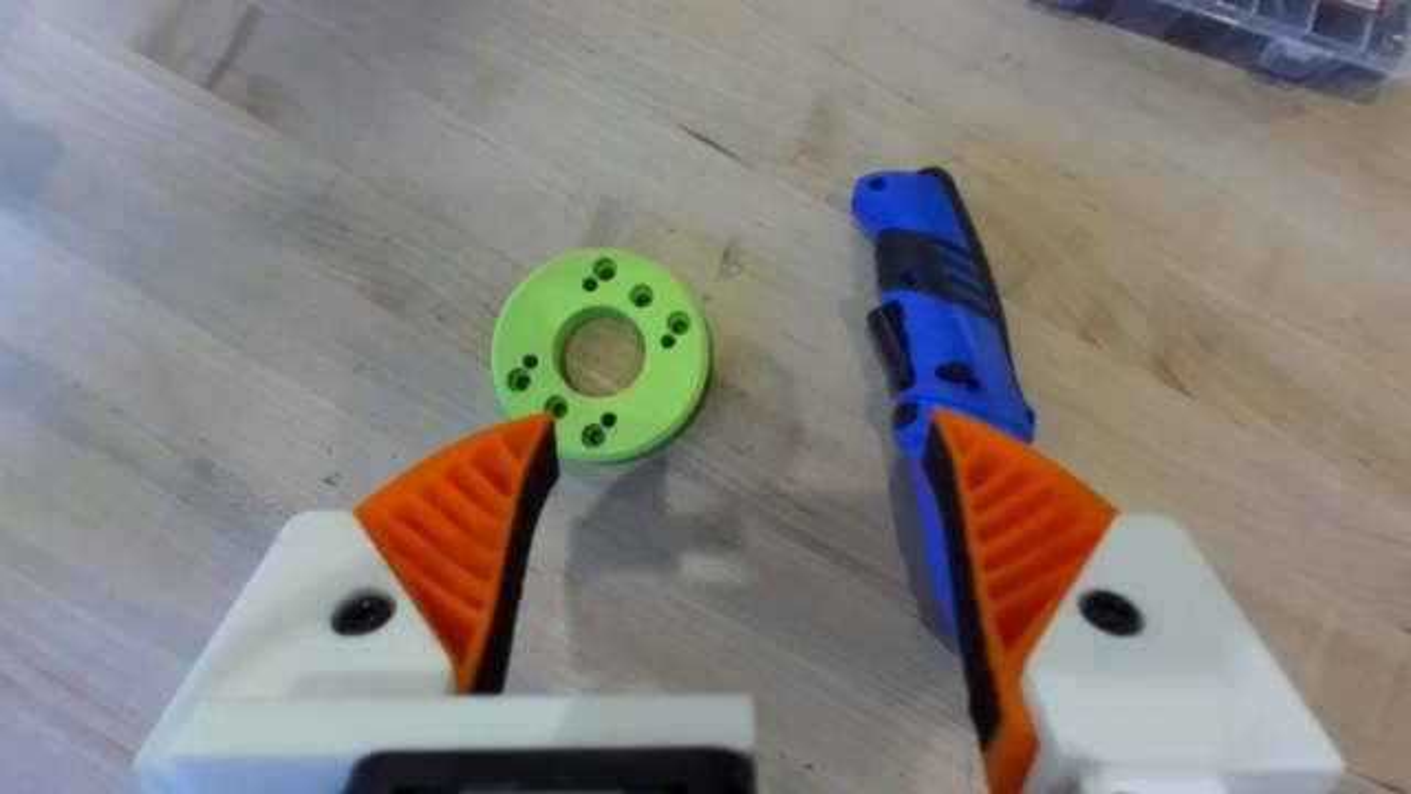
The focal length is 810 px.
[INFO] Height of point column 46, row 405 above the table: 0.0 cm
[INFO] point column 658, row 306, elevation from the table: 2.2 cm
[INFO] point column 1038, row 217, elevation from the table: 0.0 cm
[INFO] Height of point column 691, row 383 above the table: 2.3 cm
